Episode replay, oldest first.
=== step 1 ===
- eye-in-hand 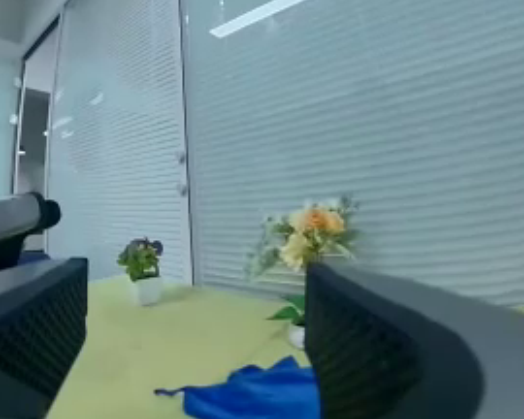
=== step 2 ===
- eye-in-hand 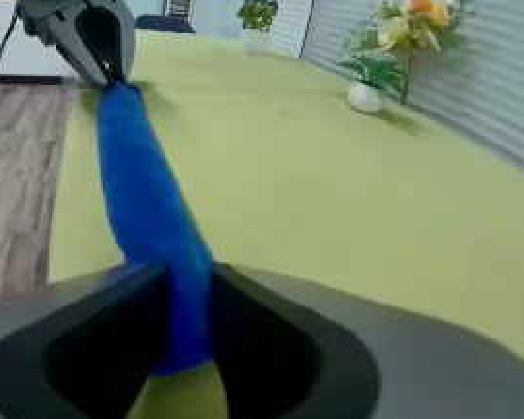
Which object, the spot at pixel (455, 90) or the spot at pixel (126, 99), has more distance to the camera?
The spot at pixel (455, 90).

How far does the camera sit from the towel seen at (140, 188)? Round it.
0.15 meters.

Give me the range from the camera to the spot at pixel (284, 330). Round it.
0.08 meters.

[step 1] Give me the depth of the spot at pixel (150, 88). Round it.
0.89 meters.

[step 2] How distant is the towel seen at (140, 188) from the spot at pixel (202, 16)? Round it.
1.58 meters.

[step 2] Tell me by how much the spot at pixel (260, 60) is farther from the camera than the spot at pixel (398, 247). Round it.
0.42 meters.

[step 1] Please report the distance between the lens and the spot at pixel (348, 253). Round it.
0.53 meters.

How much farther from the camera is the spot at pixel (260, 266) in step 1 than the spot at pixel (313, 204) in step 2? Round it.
0.44 meters.

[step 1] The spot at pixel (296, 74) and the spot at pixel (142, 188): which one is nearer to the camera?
The spot at pixel (296, 74).

